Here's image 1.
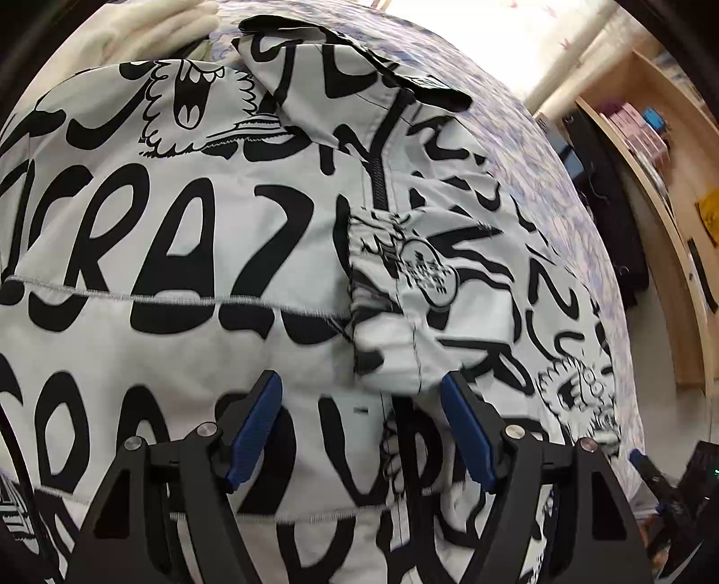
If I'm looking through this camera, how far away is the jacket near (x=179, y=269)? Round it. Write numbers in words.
twelve centimetres
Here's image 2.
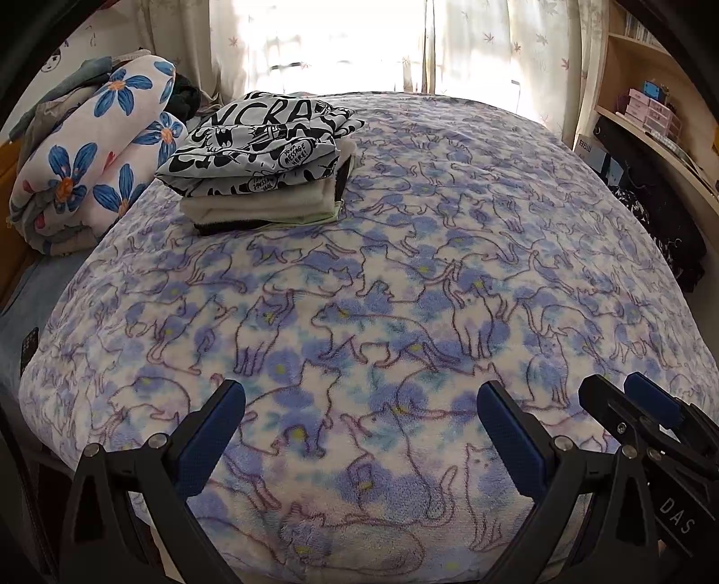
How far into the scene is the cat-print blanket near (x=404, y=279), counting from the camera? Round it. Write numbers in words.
thirty-four centimetres
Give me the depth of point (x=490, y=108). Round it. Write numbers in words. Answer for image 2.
eighty-seven centimetres
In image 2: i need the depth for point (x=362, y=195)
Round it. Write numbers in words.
forty-seven centimetres
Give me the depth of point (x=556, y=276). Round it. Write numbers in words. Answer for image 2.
thirty-four centimetres
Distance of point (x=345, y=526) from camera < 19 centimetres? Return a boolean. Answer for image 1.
true
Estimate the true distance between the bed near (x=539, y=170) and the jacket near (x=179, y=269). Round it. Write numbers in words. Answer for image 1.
fifty-seven centimetres
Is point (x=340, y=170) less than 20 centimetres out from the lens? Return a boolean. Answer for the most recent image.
false
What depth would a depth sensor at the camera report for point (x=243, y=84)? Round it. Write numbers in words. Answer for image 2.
ninety-nine centimetres
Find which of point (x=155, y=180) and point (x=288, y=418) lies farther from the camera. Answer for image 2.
point (x=155, y=180)
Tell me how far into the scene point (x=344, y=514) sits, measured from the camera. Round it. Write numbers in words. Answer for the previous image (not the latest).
ten centimetres
